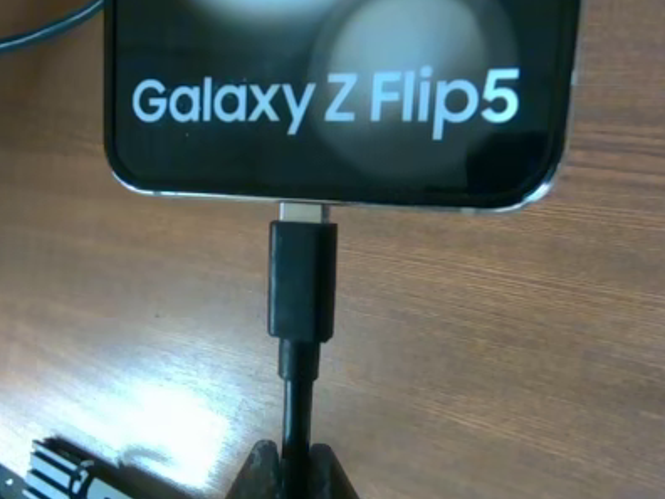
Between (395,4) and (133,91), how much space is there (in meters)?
0.043

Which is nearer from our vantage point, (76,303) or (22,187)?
(76,303)

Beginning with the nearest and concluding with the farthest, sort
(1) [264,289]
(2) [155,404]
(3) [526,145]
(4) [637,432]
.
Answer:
1. (3) [526,145]
2. (4) [637,432]
3. (1) [264,289]
4. (2) [155,404]

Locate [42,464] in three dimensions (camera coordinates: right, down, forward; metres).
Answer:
(-0.304, 0.226, 0.545)

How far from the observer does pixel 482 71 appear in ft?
0.245

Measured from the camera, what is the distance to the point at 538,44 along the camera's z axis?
0.239 ft

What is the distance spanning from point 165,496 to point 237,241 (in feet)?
0.811

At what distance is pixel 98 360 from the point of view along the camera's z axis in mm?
554

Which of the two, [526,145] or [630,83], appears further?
[630,83]

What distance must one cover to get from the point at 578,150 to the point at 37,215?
1.913 feet

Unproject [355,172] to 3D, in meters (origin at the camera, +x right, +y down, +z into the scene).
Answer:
(0.003, -0.011, 0.080)

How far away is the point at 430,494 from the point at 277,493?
343 millimetres

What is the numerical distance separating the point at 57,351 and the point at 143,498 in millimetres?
197

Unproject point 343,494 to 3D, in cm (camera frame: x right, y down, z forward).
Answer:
(0.1, 3.3, 7.1)

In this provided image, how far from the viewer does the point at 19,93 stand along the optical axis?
0.691 meters

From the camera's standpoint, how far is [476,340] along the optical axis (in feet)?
1.239

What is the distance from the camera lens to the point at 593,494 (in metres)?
0.332

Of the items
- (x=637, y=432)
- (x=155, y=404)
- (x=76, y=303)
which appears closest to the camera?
(x=637, y=432)

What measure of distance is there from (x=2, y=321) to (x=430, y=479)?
0.551 metres

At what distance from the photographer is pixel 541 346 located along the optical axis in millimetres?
358

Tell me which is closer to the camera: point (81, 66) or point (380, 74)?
point (380, 74)

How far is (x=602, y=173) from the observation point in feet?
1.164

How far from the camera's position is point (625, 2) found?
1.189 ft
